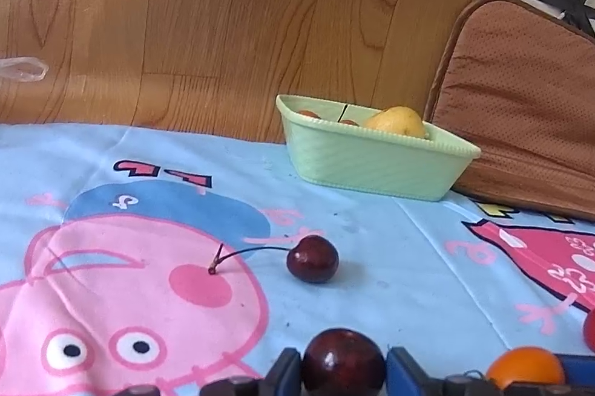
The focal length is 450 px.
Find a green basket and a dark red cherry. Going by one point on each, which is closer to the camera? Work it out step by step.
Green basket: pixel (376, 168), depth ≈ 35.7 cm
Dark red cherry: pixel (344, 366), depth ≈ 14.5 cm
Depths: 14.5 < 35.7
Closer to the camera: dark red cherry
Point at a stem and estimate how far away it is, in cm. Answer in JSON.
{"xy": [256, 249], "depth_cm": 24.9}
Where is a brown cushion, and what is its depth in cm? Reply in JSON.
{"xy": [539, 111], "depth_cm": 53.6}
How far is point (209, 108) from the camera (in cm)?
45.6
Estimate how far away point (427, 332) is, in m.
0.217
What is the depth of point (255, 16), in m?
0.421
